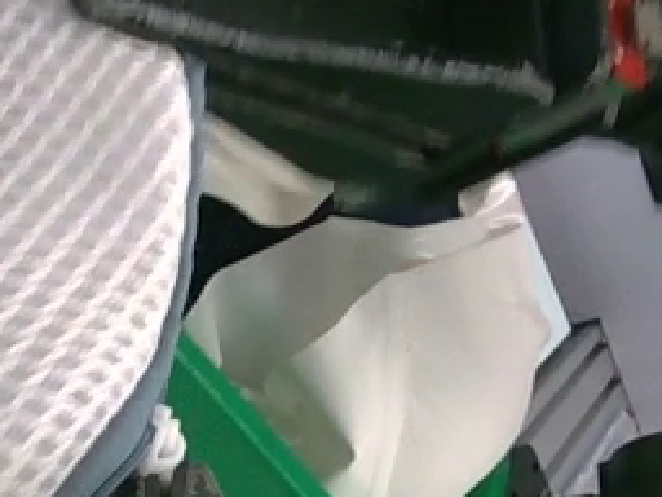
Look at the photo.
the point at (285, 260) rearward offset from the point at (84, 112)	218 millimeters
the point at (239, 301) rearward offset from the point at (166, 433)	226 millimeters
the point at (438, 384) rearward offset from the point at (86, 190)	237 millimeters
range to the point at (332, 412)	350 millimeters
